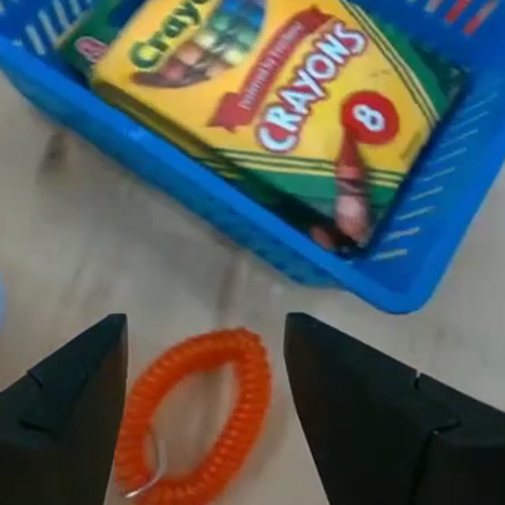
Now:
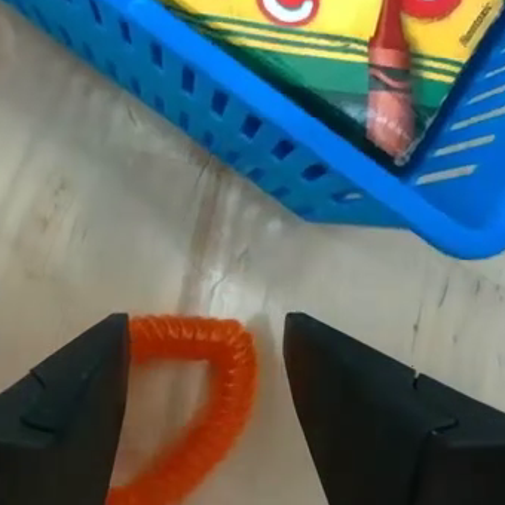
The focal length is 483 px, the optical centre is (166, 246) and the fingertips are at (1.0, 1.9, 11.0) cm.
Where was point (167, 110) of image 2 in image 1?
[195, 208]
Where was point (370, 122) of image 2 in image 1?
[339, 217]
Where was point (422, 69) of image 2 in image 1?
[375, 179]
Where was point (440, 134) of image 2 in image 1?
[391, 222]
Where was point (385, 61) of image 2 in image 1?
[347, 175]
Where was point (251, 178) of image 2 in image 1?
[259, 255]
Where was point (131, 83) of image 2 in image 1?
[166, 189]
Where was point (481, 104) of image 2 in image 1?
[415, 203]
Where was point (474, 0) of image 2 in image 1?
[407, 129]
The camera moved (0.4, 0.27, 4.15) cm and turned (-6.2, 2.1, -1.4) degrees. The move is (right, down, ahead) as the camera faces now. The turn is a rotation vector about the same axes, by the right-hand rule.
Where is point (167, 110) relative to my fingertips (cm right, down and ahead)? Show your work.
Same point in image 1: (195, 208)
Lens distortion: small
With the camera's turn undone = (195, 208) rotated by (6.2, -2.1, 1.4) degrees = (179, 155)
Parallax in y = 155 − 110 = 45 px
Pixels from centre = 155 − 246 = -91 px
Depth = (focal length × move down − pixels from centre × move ahead) ÷ parallax = (483 × 0.27 − (-91) × 4.15) ÷ 45 = (130.41 − (-377.65)) ÷ 45 = 508.06 ÷ 45 = 11.3 cm
Right of the camera = (x − centre x) × depth ÷ focal length = (167 − 166) × 11.3 ÷ 483 = 0.0 cm
Down from the camera = (y − centre y) × depth ÷ focal length = (110 − 246) × 11.3 ÷ 483 = -3.2 cm
From the fingertips = (right, down, depth) − fingertips = (0.0, -3.2, 11.3) − (1.0, 1.9, 11.0) = (-1.0, -5.1, 0.3) cm
Is that point where the fingertips would close? no
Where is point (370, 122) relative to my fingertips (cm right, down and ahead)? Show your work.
Same point in image 1: (339, 217)
Lens distortion: small
With the camera's turn undone = (339, 217) rotated by (6.2, -2.1, 1.4) degrees = (322, 169)
Parallax in x = 322 − 370 = -48 px
Pixels from centre = 322 − 166 = 156 px
Depth = (focal length × move right − pixels from centre × move ahead) ÷ parallax = (483 × 0.4 − 156 × 4.15) ÷ (-48) = (193.2 − 647.4) ÷ (-48) = -454.2 ÷ (-48) = 9.5 cm
Right of the camera = (x − centre x) × depth ÷ focal length = (370 − 166) × 9.5 ÷ 483 = 4.0 cm
Down from the camera = (y − centre y) × depth ÷ focal length = (122 − 246) × 9.5 ÷ 483 = -2.4 cm
From the fingertips = (right, down, depth) − fingertips = (4.0, -2.4, 9.5) − (1.0, 1.9, 11.0) = (3.0, -4.3, -1.5) cm
Is that point where the fingertips would close? no
